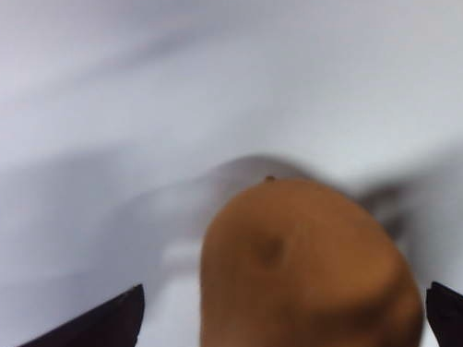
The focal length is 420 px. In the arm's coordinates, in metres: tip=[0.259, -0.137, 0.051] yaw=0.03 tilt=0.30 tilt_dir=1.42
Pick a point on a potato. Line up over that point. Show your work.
Potato: pixel (308, 315)
Spot straight below the gripper: (287, 298)
Gap right in the image ≈ 0.004 m
Gap up in the image ≈ 0.003 m
Image right, in the arm's axes = (cos(yaw), sin(yaw)) = (cos(0.03), sin(0.03)) = (1.000, 0.030)
Image up, in the arm's axes = (-sin(yaw), cos(yaw)) = (-0.030, 1.000)
Move = gap right * image right + gap up * image up = 0.004 * (1.000, 0.030) + 0.003 * (-0.030, 1.000) = (0.004, 0.003) m
Goal = tip + move = (0.259, -0.137) + (0.004, 0.003) = (0.263, -0.134) m
Length of the move = sqrt(0.004^2 + 0.003^2) = 0.005 m
Lined up before moving (within 0.02 m)? 0.005 < 0.02, so yes
